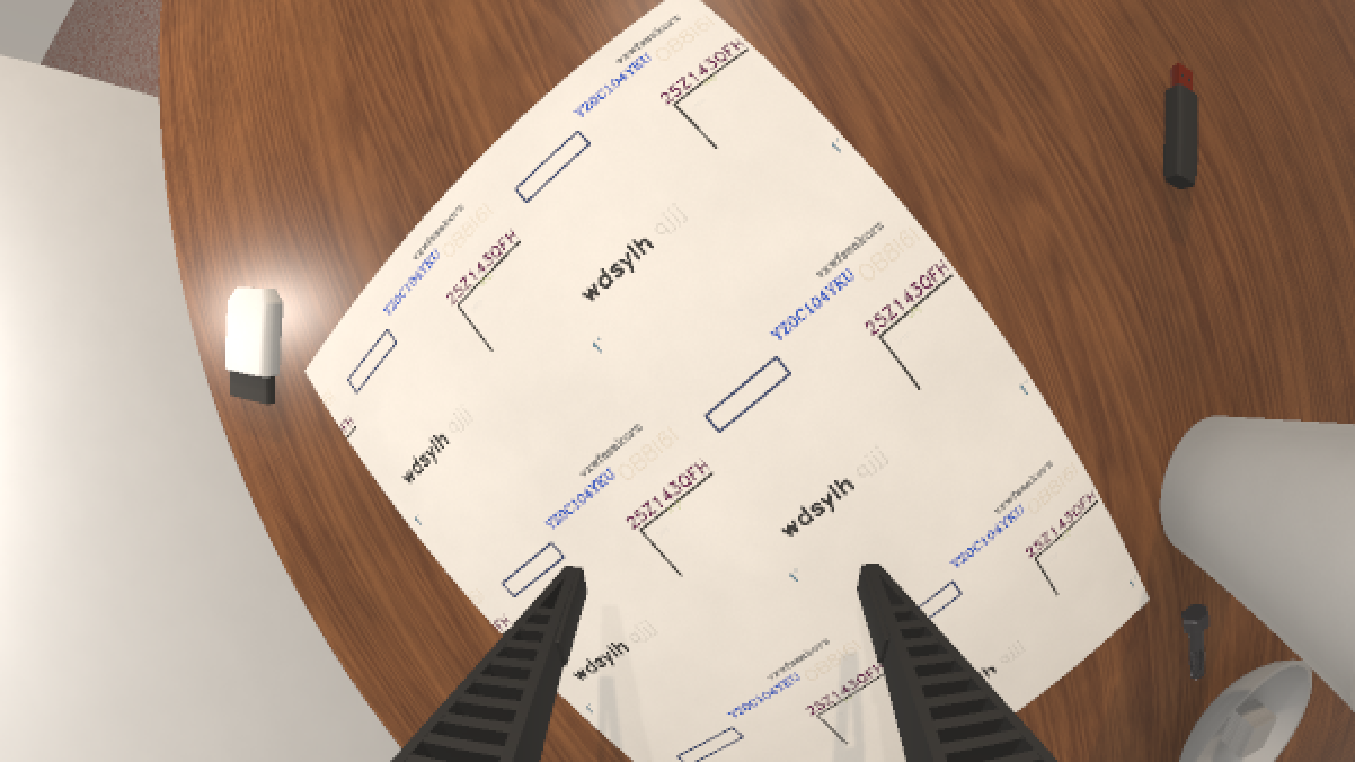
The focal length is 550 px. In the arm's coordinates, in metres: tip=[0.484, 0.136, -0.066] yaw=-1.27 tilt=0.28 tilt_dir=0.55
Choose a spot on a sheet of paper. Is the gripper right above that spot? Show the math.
Sheet of paper: pixel (720, 427)
Where the gripper would land: (726, 553)
Error right in the image ~ -0.002 m
Error up in the image ~ 0.044 m
Image right, in the arm's axes = (cos(yaw), sin(yaw)) = (cos(-1.27), sin(-1.27)) = (0.296, -0.955)
Image up, in the arm's axes = (-sin(yaw), cos(yaw)) = (0.955, 0.296)
Move = error right * image right + error up * image up = -0.002 * (0.296, -0.955) + 0.044 * (0.955, 0.296) = (0.041, 0.015) m
Target = tip + move = (0.484, 0.136) + (0.041, 0.015) = (0.525, 0.151) m
Length of the move = sqrt(0.041**2 + 0.015**2) = 0.044 m
Lined up (within 0.02 m)? 0.044 >= 0.02, so no
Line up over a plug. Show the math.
Plug: pixel (253, 343)
Where the gripper would land: (726, 553)
Error right in the image ~ -0.197 m
Error up in the image ~ 0.078 m
Image right, in the arm's axes = (cos(yaw), sin(yaw)) = (cos(-1.27), sin(-1.27)) = (0.296, -0.955)
Image up, in the arm's axes = (-sin(yaw), cos(yaw)) = (0.955, 0.296)
Move = error right * image right + error up * image up = -0.197 * (0.296, -0.955) + 0.078 * (0.955, 0.296) = (0.016, 0.211) m
Target = tip + move = (0.484, 0.136) + (0.016, 0.211) = (0.500, 0.347) m
Length of the move = sqrt(0.016**2 + 0.211**2) = 0.212 m
Lined up before moving (within 0.02 m)? 0.212 >= 0.02, so no
